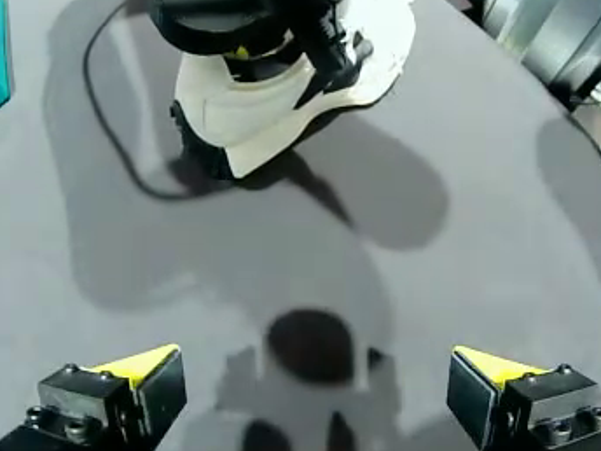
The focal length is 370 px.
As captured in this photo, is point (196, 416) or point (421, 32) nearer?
point (196, 416)

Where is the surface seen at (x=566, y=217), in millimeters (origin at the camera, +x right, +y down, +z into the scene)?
(290, -8, 329)

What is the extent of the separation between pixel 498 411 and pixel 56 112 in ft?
1.527

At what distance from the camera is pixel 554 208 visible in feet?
1.089

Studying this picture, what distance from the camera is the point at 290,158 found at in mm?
337

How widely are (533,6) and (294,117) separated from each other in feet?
2.070

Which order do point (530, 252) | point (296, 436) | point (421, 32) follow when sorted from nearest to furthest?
point (296, 436)
point (530, 252)
point (421, 32)

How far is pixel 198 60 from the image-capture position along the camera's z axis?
0.237 meters

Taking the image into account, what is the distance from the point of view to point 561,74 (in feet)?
2.134

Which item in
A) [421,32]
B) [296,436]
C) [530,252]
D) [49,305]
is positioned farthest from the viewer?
[421,32]

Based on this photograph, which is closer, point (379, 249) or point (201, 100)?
point (201, 100)

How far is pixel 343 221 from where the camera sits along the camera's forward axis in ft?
1.037

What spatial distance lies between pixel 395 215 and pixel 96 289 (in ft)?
0.887

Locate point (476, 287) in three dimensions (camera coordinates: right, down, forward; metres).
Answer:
(0.154, 0.056, 0.298)

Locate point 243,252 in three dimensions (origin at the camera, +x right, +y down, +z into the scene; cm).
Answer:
(-4.7, 2.2, 30.1)

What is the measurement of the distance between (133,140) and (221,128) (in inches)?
4.81

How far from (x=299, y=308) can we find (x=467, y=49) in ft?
1.291

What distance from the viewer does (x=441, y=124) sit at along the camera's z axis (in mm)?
363

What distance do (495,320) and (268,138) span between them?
25.6 cm

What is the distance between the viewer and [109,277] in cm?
28.5

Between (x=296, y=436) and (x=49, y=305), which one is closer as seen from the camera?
(x=296, y=436)

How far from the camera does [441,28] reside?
42.9cm

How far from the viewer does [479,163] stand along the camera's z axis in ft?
1.137
